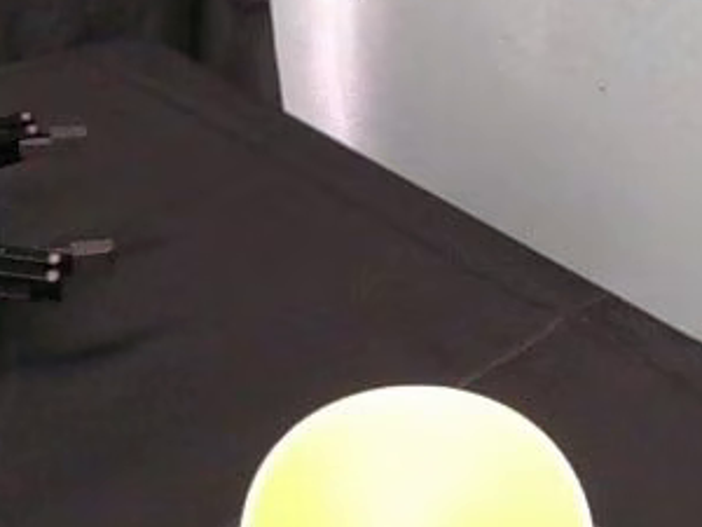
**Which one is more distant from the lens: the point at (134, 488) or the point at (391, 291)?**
The point at (391, 291).

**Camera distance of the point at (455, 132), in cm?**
About 102.2 cm.

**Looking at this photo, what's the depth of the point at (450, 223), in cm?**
About 62.0 cm.

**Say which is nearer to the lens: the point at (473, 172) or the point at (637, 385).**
The point at (637, 385).

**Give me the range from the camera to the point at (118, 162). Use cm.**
About 68.8 cm.

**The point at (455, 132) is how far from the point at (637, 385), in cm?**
About 58.0 cm.

